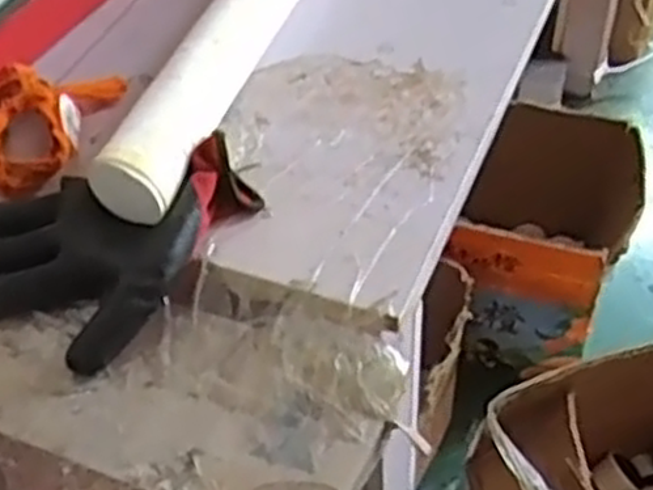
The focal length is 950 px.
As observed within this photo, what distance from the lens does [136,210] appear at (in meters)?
0.563

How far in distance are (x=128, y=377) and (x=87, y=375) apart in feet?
0.081

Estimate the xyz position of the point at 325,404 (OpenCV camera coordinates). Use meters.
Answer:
(-0.001, 0.086, 0.509)

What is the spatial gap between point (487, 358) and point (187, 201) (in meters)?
0.831

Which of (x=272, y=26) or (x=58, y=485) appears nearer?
(x=58, y=485)

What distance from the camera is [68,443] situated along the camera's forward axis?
509mm

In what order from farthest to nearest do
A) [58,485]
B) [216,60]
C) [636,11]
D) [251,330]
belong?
[636,11] → [216,60] → [251,330] → [58,485]

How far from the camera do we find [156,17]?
0.746 metres

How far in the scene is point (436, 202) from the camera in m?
0.589

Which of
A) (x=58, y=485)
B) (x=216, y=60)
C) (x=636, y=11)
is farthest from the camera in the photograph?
(x=636, y=11)

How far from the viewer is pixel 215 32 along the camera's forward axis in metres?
0.638

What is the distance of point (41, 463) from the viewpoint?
48.6 centimetres

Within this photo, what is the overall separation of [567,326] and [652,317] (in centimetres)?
29.5

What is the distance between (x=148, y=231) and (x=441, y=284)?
62.1 centimetres

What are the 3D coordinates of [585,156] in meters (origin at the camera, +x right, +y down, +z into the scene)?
(0.352, -0.119, 1.294)

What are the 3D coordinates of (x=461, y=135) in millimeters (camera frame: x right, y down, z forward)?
(89, -72, 628)

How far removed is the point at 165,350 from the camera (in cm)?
54.2

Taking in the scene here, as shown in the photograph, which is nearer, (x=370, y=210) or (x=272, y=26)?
(x=370, y=210)

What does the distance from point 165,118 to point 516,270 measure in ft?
2.326

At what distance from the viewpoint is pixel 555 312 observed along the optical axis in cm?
122.0

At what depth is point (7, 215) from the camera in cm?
58.2

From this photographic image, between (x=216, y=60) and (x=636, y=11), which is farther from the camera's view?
(x=636, y=11)

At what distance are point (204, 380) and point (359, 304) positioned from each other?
0.097 metres
